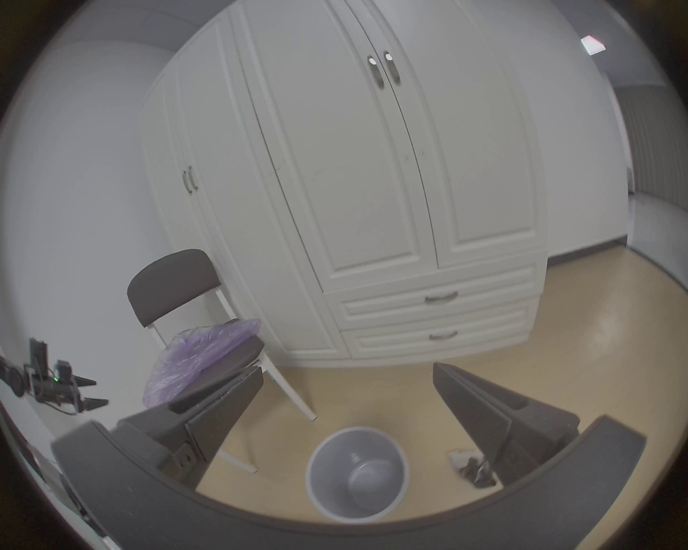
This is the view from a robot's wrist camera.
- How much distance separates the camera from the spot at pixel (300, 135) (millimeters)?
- 453 millimeters
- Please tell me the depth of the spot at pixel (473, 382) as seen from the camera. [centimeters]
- 6.2 centimeters
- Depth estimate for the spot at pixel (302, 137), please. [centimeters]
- 45.4 centimeters
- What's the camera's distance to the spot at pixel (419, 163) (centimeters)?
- 42.6 centimeters
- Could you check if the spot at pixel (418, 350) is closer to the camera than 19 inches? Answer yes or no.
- no
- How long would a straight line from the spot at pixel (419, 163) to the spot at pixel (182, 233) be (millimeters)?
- 1031 millimeters
